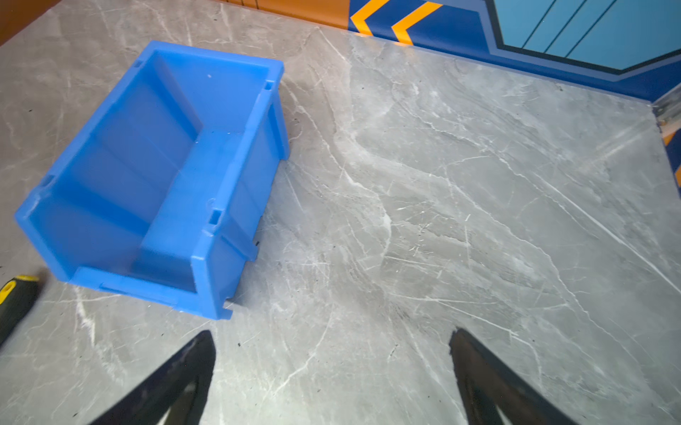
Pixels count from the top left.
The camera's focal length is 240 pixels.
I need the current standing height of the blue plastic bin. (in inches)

~4.5 in

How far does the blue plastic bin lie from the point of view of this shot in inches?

~11.8 in

